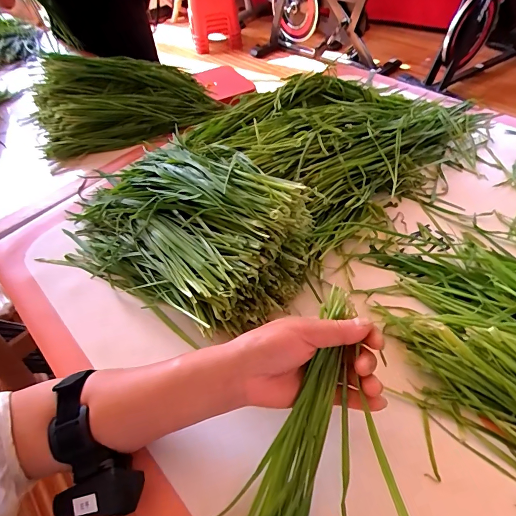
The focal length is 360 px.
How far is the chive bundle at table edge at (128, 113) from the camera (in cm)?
67.2
